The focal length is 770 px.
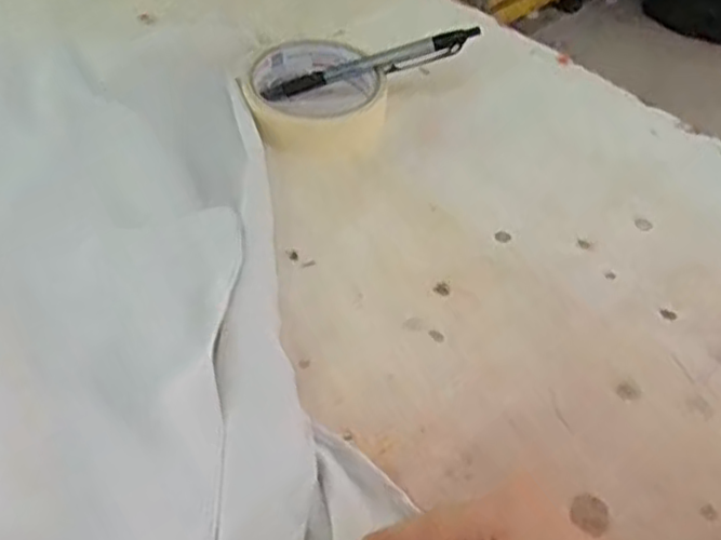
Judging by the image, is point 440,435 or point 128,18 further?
point 128,18

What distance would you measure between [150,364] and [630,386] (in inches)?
8.74

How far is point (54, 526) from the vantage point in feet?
0.972

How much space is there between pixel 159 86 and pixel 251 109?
0.207ft

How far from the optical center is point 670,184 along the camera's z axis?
454 millimetres

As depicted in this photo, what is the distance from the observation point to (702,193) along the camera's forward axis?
45.0cm

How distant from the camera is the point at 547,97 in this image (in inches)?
19.41

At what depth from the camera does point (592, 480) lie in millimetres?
335

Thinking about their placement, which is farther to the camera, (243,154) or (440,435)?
(243,154)

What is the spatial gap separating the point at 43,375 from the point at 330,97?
24.4 cm

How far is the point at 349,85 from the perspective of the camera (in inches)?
19.23

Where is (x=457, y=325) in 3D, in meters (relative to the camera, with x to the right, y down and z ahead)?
(0.049, 0.028, 0.386)

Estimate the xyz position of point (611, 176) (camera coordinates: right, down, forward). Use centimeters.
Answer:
(14.8, -5.5, 45.7)

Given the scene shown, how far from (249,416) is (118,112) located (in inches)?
8.90

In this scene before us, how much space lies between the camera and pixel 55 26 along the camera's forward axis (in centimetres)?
51.4

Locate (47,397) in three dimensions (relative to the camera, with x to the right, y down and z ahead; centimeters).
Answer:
(-13.4, 5.5, 33.1)

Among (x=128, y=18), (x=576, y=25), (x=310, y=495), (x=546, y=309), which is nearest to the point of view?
(x=310, y=495)

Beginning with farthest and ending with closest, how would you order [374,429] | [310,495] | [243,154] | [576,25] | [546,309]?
[576,25] > [243,154] > [546,309] > [374,429] > [310,495]

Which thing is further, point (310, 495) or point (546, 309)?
point (546, 309)

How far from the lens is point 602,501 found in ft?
1.078

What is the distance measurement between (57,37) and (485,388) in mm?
359

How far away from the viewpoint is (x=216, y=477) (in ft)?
1.021

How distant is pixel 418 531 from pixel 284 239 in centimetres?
21.8
